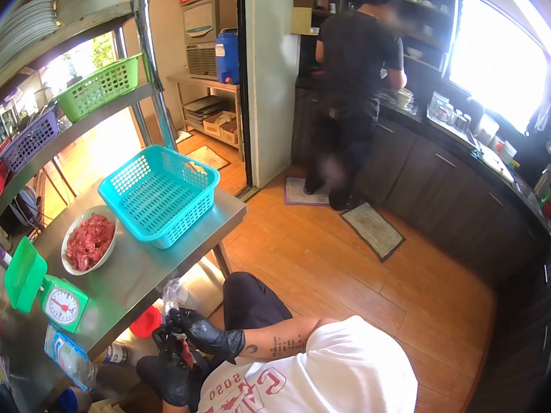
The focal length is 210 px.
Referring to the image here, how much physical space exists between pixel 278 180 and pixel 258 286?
50.05 inches

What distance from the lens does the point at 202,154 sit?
209.8 cm

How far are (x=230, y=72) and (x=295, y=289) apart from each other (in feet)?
4.875

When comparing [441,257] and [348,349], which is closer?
[348,349]

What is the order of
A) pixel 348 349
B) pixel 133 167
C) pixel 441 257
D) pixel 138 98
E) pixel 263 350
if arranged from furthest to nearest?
pixel 441 257, pixel 133 167, pixel 138 98, pixel 263 350, pixel 348 349

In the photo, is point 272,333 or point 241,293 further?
point 241,293

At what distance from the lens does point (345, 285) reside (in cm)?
119.7

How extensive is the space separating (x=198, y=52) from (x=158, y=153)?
1.332 meters

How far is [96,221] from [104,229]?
4.5 cm

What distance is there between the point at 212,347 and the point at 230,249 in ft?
3.594

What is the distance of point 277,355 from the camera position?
343 mm

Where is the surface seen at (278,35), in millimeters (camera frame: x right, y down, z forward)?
(26, -1017, 952)

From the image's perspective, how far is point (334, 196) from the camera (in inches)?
62.93

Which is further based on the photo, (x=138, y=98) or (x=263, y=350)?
(x=138, y=98)

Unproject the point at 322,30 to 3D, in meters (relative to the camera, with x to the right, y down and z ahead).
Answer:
(0.256, -0.921, 0.799)

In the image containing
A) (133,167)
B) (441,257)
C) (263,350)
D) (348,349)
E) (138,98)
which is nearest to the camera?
(348,349)

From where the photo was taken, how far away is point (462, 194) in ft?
3.558

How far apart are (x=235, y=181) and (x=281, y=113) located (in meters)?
0.721

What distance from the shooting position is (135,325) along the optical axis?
633 millimetres

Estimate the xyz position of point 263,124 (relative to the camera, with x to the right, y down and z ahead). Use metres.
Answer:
(-0.078, -0.538, 1.306)

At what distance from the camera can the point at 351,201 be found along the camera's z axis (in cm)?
161.4

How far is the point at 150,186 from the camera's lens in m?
0.600

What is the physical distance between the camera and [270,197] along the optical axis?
171.3 cm
